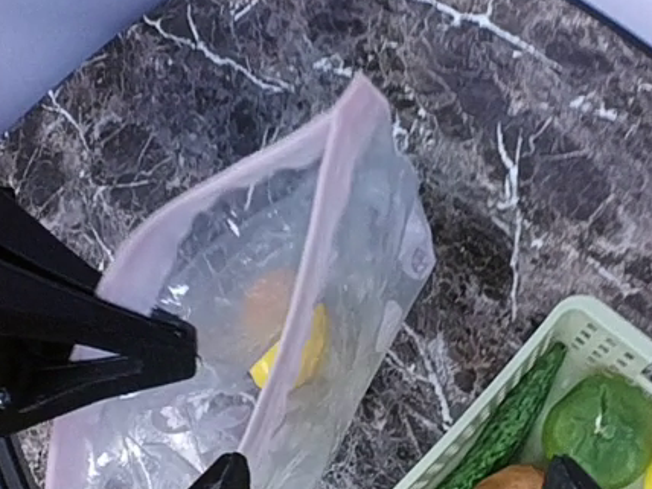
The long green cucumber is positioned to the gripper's right.
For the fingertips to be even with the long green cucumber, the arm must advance 15.8 centimetres.
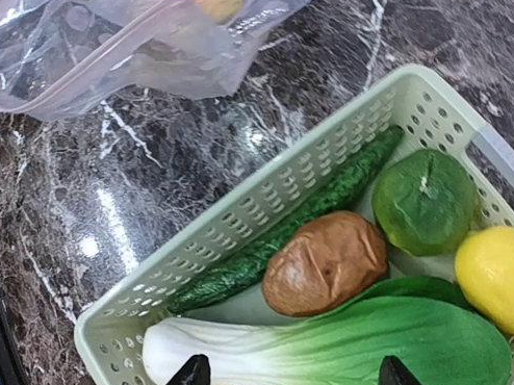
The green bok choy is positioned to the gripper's right.
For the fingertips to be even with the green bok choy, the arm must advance 6.8 centimetres.
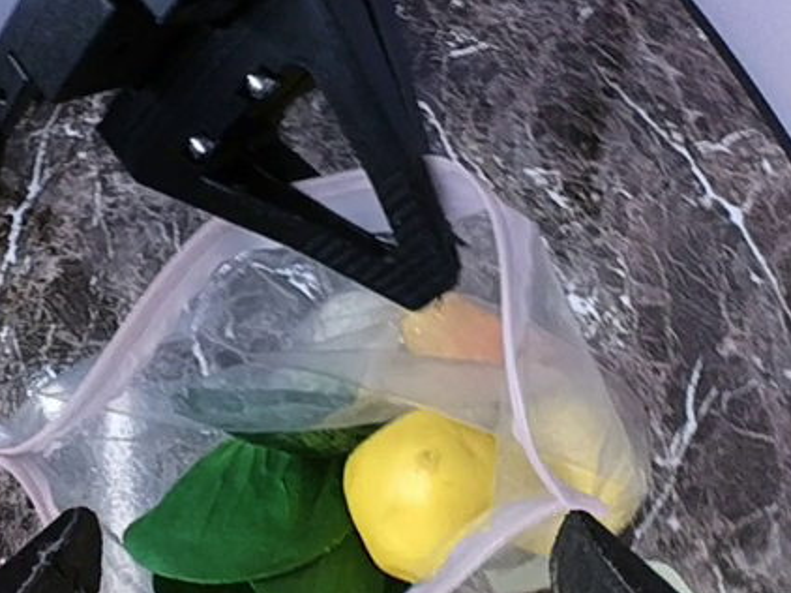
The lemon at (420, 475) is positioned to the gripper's right.
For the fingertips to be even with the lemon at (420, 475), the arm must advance 7.7 centimetres.
